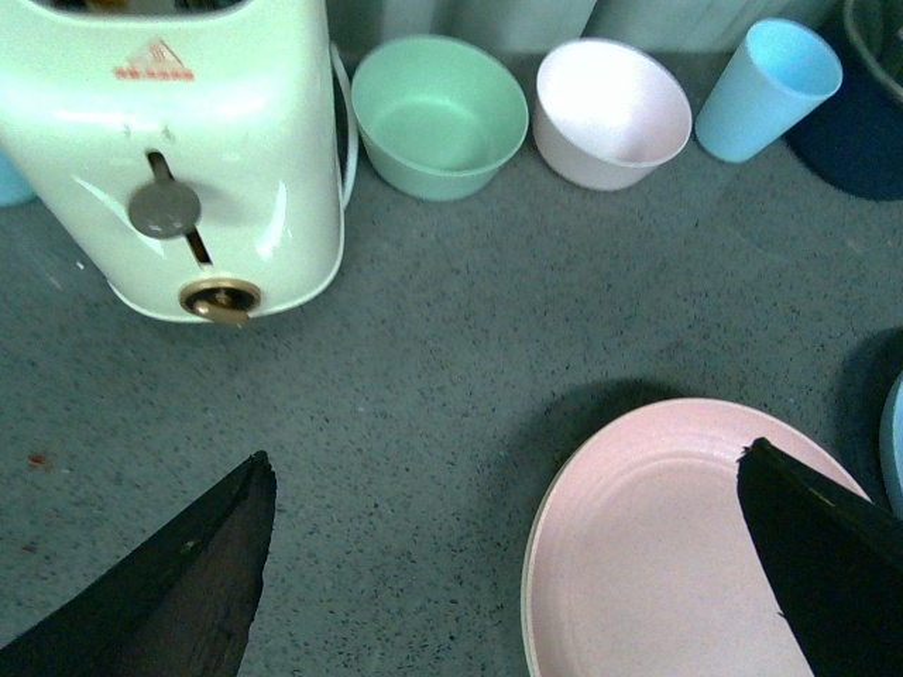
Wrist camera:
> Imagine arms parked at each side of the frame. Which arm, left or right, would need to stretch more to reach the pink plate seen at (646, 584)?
Left
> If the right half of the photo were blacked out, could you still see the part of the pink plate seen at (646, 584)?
No
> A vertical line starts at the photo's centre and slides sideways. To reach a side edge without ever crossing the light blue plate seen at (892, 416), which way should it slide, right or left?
Left
